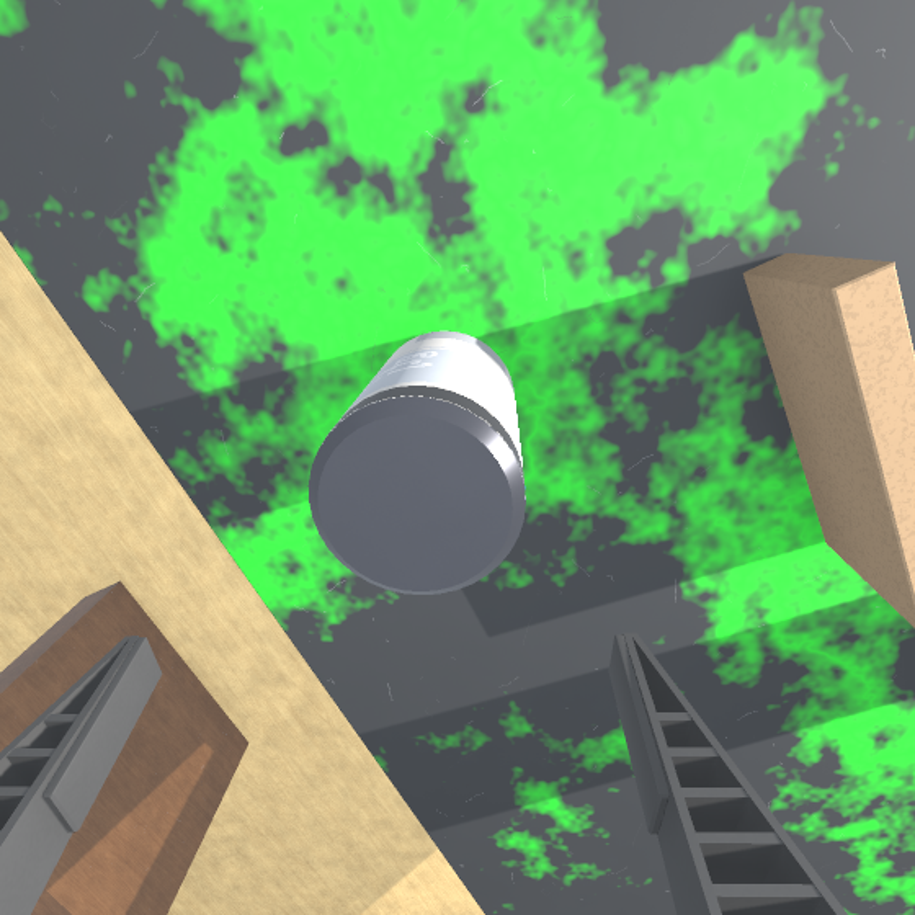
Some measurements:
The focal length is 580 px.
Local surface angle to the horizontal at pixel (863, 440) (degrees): 89
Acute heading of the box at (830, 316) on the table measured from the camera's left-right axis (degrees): 64
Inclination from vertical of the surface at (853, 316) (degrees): 90
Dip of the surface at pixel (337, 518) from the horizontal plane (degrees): 0
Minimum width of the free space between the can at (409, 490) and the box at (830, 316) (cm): 11.1
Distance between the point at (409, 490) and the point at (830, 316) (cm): 15.3
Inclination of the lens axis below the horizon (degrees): 68
